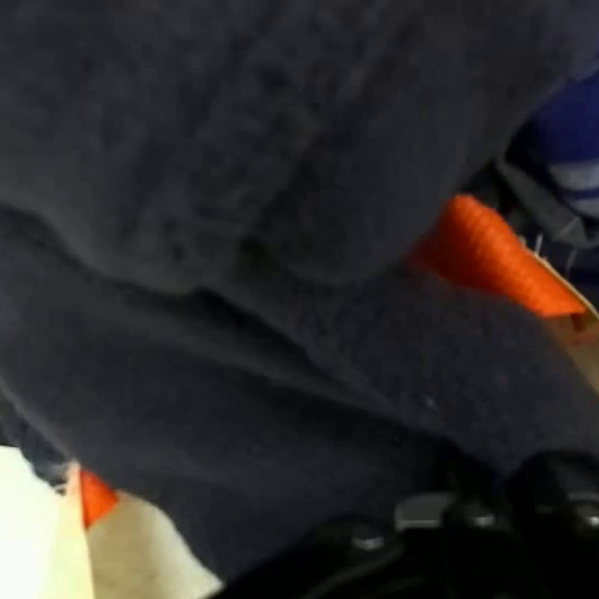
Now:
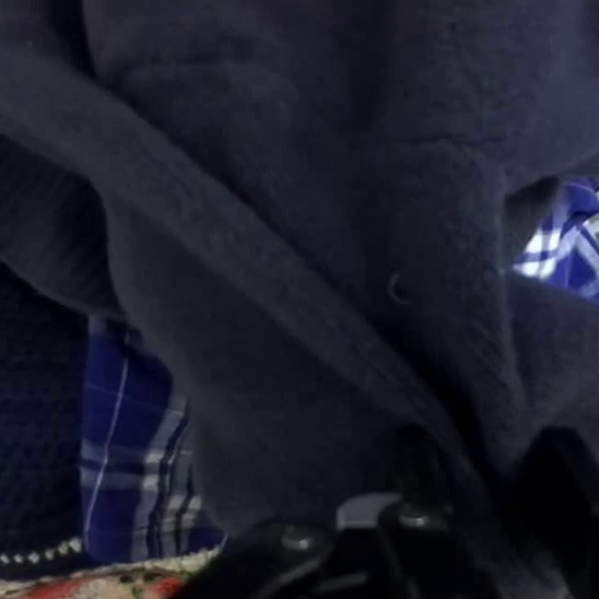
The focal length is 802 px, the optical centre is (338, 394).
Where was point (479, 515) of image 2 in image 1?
moved
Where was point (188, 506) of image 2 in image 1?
hidden
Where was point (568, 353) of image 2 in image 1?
moved
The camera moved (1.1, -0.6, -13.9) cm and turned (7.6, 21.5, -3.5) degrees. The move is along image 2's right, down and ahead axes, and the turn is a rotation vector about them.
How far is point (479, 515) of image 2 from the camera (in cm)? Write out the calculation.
In image 1: it moved, so can't triangulate
Depth by eye: about 16.0 cm
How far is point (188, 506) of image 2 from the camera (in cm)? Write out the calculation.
In image 1: hidden, so can't triangulate
Depth by eye: about 40.6 cm
